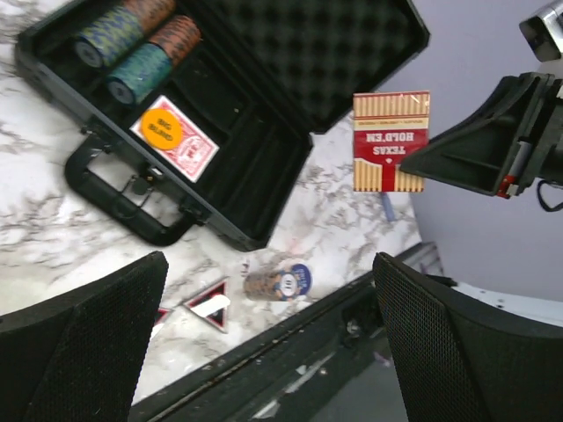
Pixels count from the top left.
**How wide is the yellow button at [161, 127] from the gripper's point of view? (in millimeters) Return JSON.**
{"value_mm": 47}

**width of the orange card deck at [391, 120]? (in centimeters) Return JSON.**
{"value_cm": 6.5}

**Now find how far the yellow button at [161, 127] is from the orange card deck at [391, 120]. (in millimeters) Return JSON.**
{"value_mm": 250}

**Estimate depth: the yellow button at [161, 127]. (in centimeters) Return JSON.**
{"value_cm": 38.9}

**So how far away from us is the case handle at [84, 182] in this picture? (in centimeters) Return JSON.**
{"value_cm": 33.7}

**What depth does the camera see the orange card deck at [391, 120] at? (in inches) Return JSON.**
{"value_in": 12.2}

